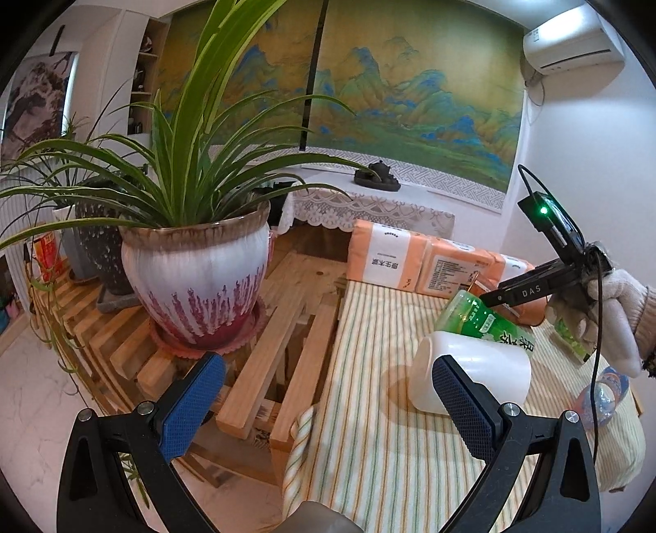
[request] Find the depth of the white jar at (484, 369). Write numbers in words.
[reply] one hundred fifty-seven millimetres
[request] Judging from the image, how far is the surface at (458, 121) from the white jar at (484, 369)? Write numbers in words.
[reply] one thousand seven hundred fifteen millimetres
[request] Let me know whether the surface at (262, 377) is farther from the camera than 600 millimetres. Write 1 for yes and 0 for no.
[reply] 0
[request] How far away from the viewer does the surface at (474, 314) sit? Write numbers in words.
[reply] two hundred thirty-seven millimetres
[request] Give me the depth of the surface at (474, 374). Write numbers in words.
[reply] one hundred fifty-seven millimetres
[request] which of the surface at (199, 93) and the surface at (345, 348) does the camera see from farther away
[reply] the surface at (345, 348)
[request] How far does the surface at (209, 253) lie from the point of view of this shot? Write numbers in words.
[reply] one hundred seventy-three millimetres
